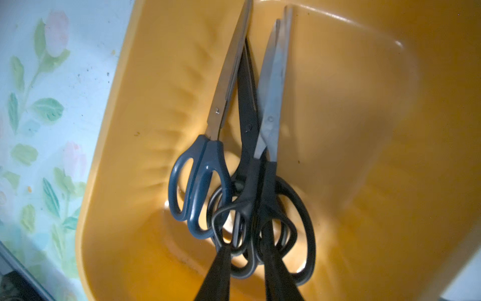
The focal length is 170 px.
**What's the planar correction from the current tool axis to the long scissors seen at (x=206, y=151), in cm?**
left 2.8 centimeters and up 3.5 centimeters

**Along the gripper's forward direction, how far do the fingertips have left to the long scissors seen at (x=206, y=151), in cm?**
roughly 5.1 centimeters

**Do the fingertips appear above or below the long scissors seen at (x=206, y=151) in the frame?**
below

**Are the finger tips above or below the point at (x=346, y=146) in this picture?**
below

